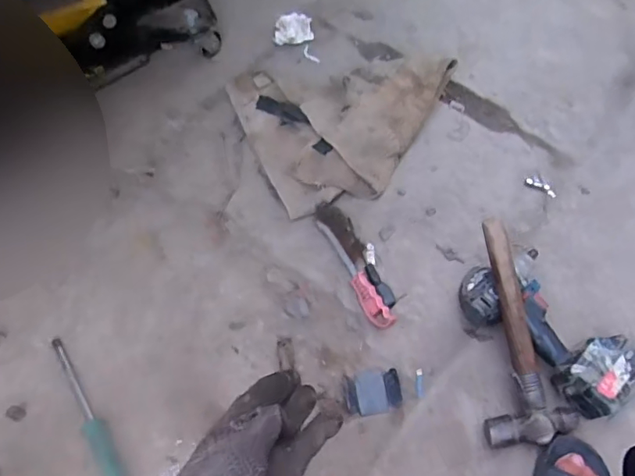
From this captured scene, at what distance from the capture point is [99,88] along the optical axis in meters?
1.030

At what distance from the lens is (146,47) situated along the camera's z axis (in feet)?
3.414

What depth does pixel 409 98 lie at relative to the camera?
0.946 metres

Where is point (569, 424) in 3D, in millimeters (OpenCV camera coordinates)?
(343, 253, 715)

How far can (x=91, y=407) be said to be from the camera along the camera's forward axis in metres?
0.799

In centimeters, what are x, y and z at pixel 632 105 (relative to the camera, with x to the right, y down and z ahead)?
(59.6, -25.1, 99.2)

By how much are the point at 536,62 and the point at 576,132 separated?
0.553ft

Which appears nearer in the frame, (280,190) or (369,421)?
(369,421)

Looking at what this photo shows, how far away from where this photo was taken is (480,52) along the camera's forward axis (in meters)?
1.072

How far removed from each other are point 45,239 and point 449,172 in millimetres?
697

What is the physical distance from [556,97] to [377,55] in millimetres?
360

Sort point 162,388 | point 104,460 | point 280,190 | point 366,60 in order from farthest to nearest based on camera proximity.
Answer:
point 366,60 > point 280,190 > point 162,388 > point 104,460

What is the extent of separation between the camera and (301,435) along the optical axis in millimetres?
488

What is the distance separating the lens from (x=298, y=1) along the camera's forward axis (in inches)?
45.38

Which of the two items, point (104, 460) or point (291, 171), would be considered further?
point (291, 171)

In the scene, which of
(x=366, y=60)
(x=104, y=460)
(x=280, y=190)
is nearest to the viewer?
(x=104, y=460)

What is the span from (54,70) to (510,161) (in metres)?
0.821

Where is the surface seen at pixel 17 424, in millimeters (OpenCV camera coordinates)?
(-436, 272, 805)

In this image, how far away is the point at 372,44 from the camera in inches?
43.30

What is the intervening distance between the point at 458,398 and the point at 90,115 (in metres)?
0.788

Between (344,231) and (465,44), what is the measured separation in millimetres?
511

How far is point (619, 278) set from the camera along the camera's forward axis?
835mm

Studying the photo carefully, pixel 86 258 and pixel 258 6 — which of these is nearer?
pixel 86 258
